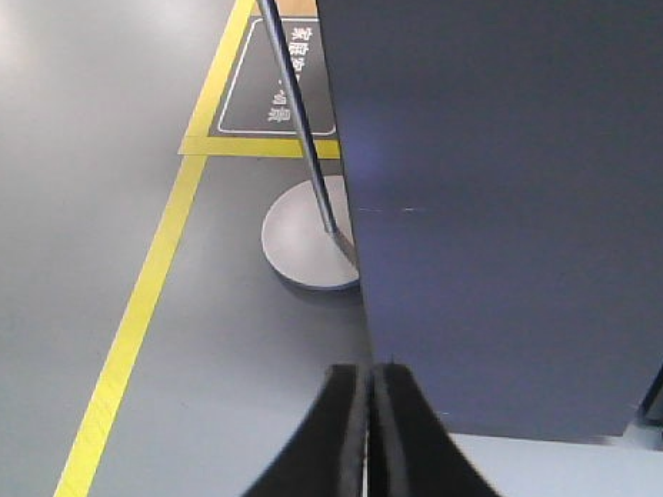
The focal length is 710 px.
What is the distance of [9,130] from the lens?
1.713 m

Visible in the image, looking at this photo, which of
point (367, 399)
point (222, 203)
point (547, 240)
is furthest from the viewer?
point (222, 203)

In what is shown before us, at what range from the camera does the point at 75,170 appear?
5.229ft

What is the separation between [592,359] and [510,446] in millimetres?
277

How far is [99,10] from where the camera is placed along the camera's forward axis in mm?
1951

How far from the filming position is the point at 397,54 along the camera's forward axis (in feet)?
1.796

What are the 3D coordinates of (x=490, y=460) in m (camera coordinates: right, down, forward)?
(0.244, 0.325, 1.070)

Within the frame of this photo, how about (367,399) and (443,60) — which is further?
(443,60)

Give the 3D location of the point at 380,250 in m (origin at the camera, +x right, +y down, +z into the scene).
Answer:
(0.054, 0.003, 0.752)

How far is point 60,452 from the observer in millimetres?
1200

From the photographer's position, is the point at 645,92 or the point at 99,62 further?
the point at 99,62

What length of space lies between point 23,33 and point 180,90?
1.846 ft

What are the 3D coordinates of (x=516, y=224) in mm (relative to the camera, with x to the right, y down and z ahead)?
(183, -23, 686)

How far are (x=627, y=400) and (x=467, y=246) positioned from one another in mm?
389

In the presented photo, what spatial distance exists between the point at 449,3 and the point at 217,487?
86.0 cm

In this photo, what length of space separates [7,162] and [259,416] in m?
0.904

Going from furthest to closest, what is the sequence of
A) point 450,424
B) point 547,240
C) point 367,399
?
point 450,424 → point 547,240 → point 367,399

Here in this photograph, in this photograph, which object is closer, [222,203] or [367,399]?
[367,399]

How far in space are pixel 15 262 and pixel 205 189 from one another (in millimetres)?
399

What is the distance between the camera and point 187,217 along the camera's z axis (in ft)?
4.773

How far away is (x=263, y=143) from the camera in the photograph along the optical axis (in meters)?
1.545

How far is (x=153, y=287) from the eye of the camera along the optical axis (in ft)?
4.475

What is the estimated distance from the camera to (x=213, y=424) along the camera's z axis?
3.868 ft
